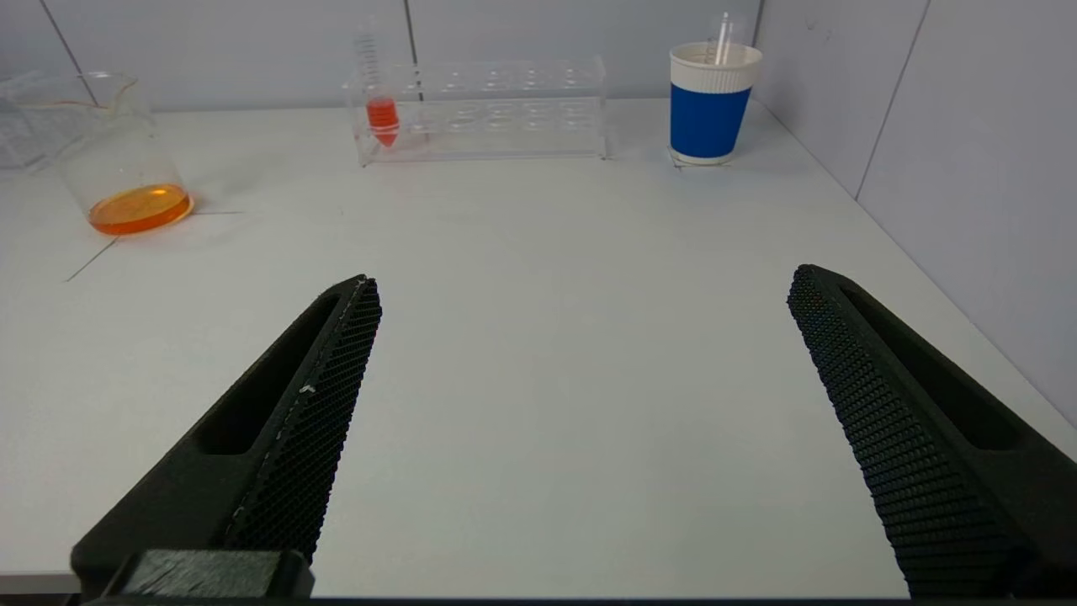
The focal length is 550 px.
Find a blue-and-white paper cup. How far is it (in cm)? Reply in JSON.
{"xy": [708, 87], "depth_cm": 45.2}
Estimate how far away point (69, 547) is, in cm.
22.5
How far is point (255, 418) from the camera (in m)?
0.09
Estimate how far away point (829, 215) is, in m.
0.43
